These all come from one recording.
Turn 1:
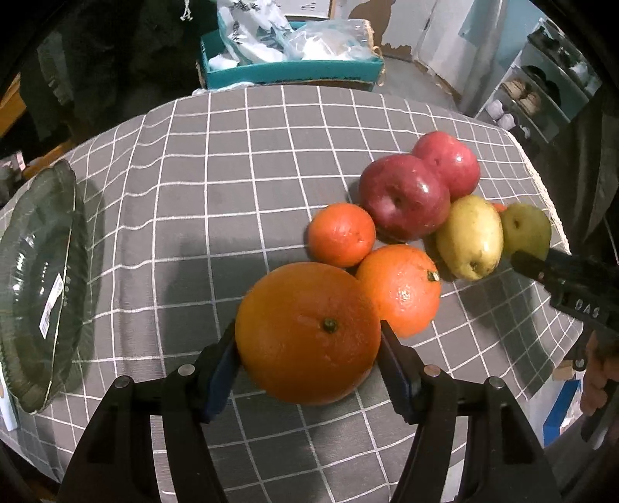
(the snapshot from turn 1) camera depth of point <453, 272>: 171 mm.
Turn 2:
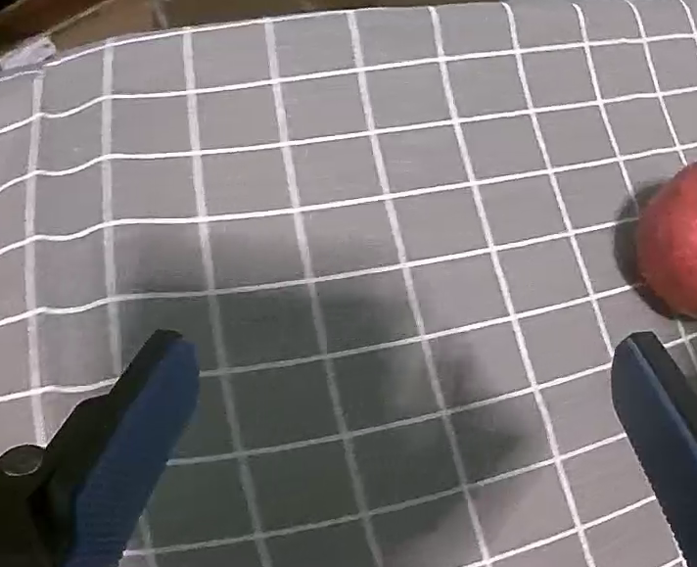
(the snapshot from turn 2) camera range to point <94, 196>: 239 mm.
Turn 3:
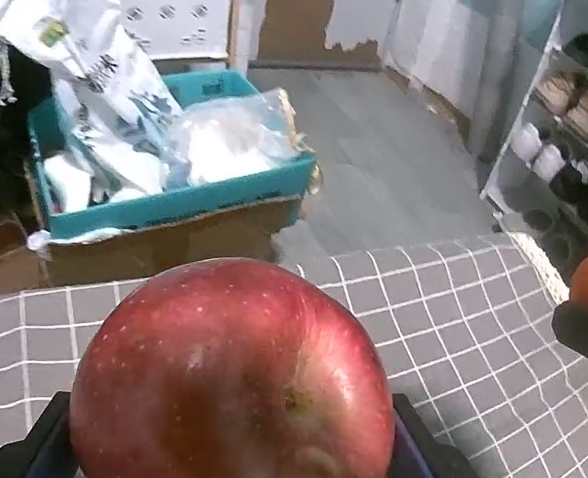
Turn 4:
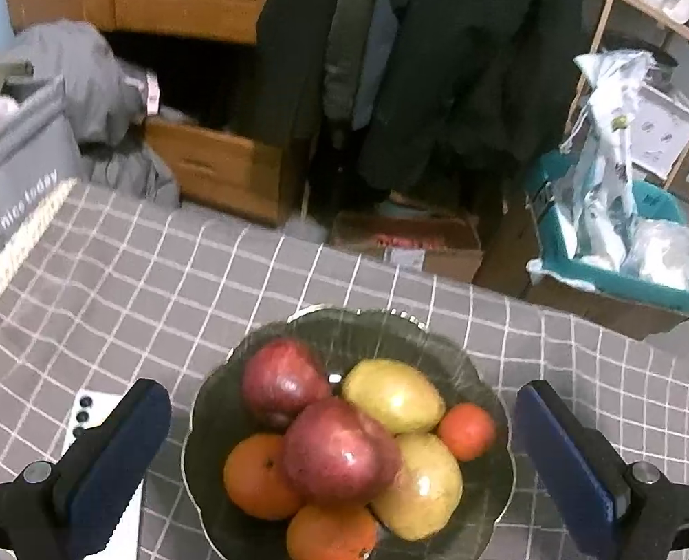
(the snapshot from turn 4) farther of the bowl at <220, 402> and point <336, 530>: The bowl at <220, 402>.
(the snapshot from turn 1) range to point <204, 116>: 195 mm.
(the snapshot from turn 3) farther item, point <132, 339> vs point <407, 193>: Point <407, 193>.
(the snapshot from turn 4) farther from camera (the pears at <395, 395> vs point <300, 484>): The pears at <395, 395>.
